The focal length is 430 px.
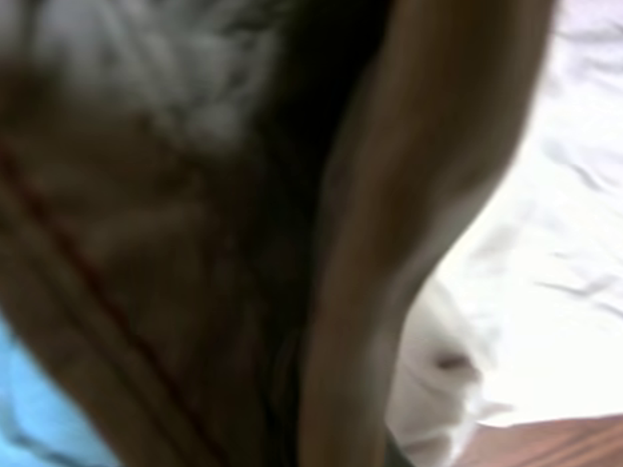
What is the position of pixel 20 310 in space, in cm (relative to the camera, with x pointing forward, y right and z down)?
(19.5, -13.4, 3.5)

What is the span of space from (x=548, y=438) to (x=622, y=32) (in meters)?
0.276

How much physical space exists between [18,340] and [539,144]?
0.308 m

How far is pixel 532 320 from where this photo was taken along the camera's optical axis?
0.966 ft

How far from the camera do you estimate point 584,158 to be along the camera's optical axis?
0.907 ft

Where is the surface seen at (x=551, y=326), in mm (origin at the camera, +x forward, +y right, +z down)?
(296, 163, 63)

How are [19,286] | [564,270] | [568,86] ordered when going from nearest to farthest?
[19,286], [568,86], [564,270]

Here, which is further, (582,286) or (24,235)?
(582,286)

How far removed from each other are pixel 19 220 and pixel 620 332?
37.3 cm

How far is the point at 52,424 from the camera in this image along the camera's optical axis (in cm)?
21.0

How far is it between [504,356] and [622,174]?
5.54 inches

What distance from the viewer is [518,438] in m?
0.315

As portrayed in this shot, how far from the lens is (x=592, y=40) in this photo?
10.40 inches

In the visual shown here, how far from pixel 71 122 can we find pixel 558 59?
0.914ft

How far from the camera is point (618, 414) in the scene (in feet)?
1.032

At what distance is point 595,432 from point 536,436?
4.3cm

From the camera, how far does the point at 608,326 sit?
29.9 centimetres

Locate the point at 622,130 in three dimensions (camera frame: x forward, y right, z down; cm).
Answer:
(27.5, 19.5, -6.5)

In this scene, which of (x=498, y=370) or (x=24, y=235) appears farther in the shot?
(x=498, y=370)

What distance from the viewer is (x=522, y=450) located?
1.041ft

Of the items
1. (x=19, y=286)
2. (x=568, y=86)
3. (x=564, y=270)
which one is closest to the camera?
(x=19, y=286)

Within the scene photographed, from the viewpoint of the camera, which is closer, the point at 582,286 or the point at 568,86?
the point at 568,86

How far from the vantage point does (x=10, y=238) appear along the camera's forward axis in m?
0.197
